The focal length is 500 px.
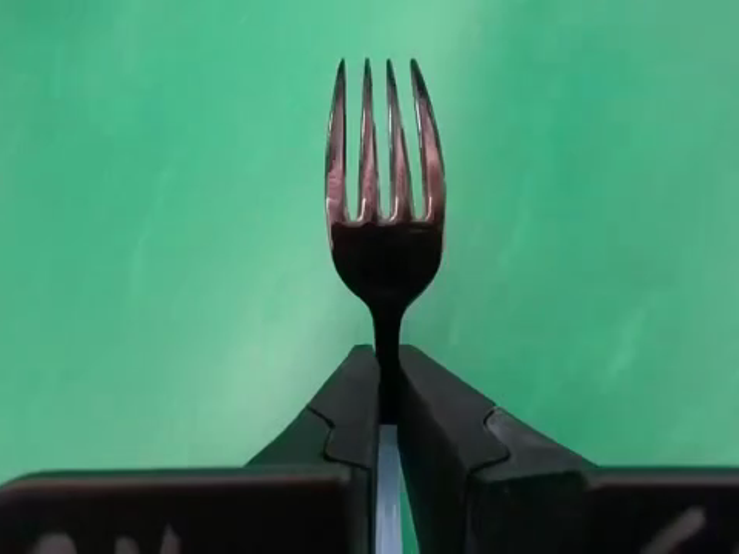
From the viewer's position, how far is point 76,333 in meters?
0.147

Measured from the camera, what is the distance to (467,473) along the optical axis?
2.39 inches

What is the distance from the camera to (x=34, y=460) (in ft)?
0.443

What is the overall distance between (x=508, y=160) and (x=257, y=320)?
9.7 cm

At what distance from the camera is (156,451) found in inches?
5.39

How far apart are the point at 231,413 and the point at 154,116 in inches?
4.21

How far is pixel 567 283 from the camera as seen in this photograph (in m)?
0.156

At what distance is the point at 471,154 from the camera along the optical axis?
169 millimetres

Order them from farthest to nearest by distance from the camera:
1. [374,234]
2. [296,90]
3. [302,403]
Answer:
1. [296,90]
2. [302,403]
3. [374,234]

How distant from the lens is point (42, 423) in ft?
0.453

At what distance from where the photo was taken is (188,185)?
16.3cm

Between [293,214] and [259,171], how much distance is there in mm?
20

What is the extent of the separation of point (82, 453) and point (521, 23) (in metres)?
0.205

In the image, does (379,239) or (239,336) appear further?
(239,336)

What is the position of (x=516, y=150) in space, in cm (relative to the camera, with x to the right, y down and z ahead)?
(4.9, -4.3, 17.0)

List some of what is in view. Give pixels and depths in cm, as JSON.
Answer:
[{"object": "fork", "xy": [387, 259], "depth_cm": 9.5}]

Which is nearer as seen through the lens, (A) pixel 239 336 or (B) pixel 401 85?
(A) pixel 239 336

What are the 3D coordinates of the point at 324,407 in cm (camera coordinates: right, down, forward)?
(-0.7, 2.0, 7.5)
